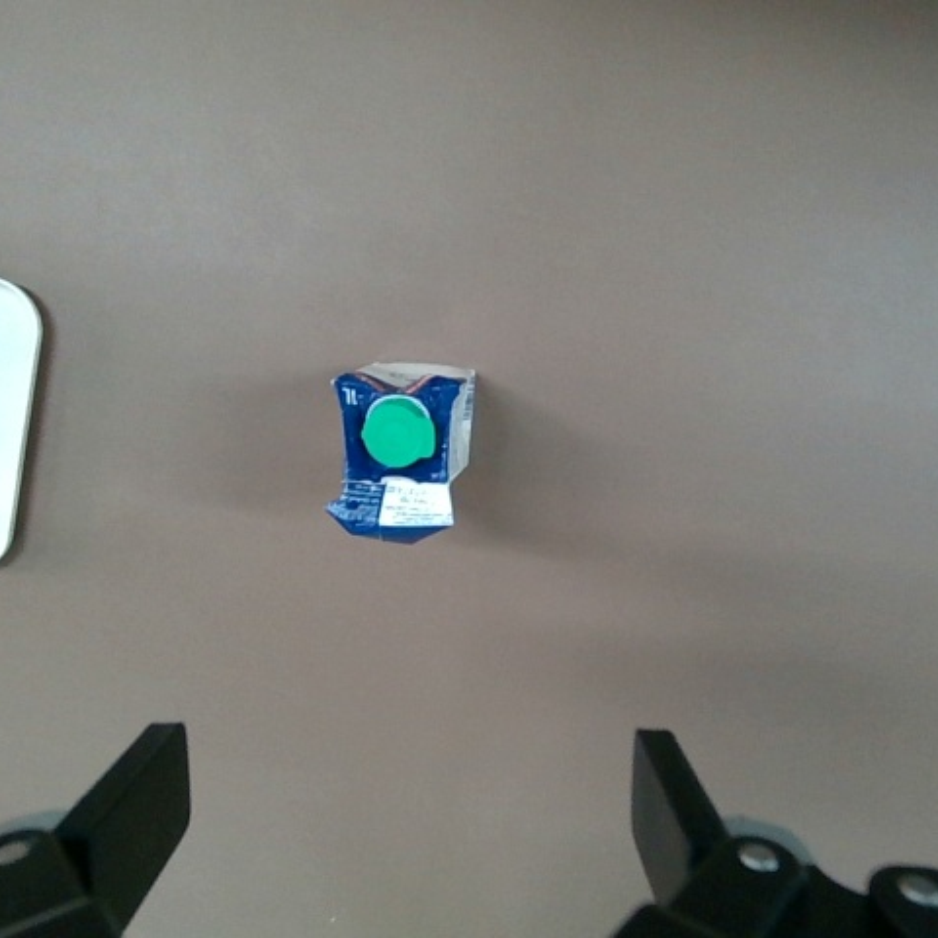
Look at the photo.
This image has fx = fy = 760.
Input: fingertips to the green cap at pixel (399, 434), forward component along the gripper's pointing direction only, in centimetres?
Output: 18.8 cm
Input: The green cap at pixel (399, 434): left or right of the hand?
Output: left
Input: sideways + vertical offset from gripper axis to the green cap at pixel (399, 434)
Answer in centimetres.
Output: left by 1.9 cm, then up by 5.5 cm
